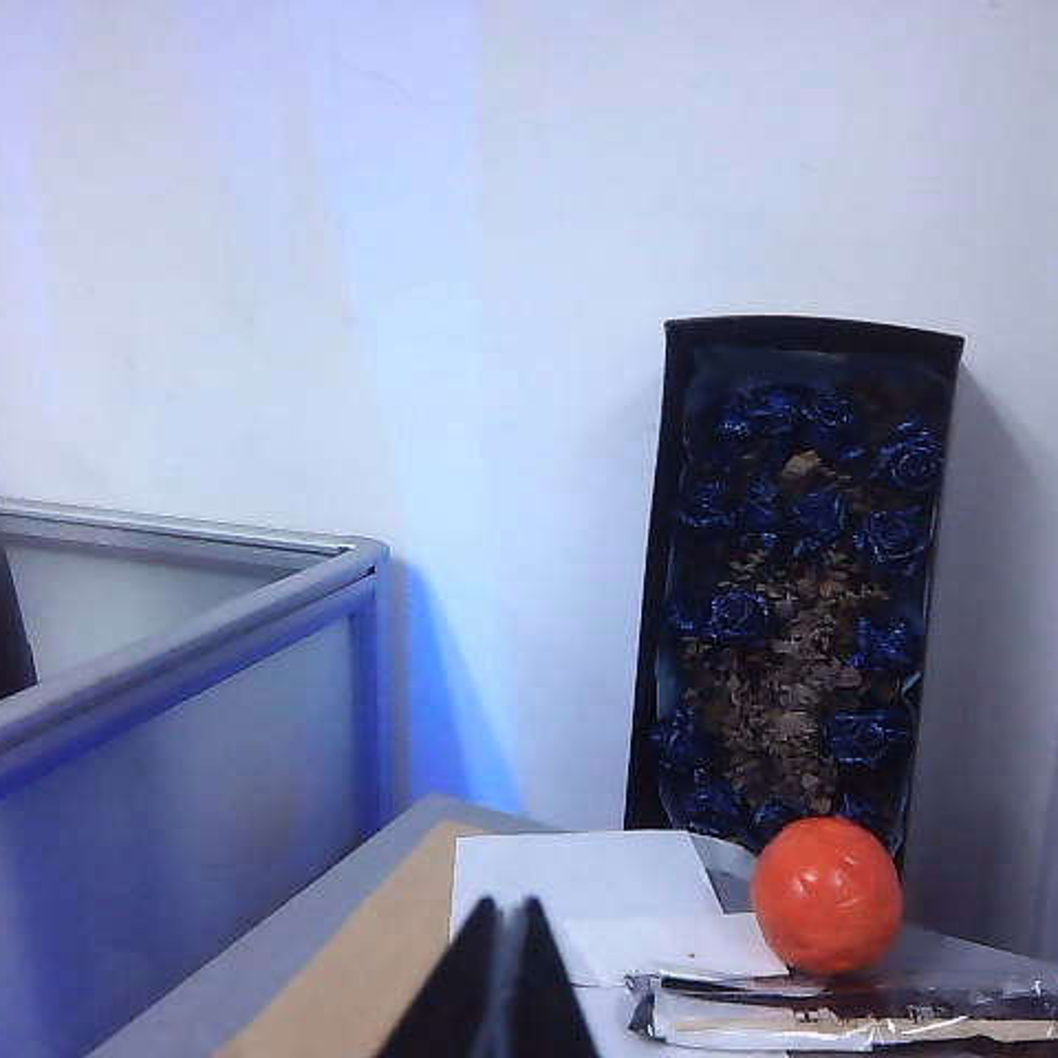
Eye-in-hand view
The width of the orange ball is three inches.
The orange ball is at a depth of twenty inches.
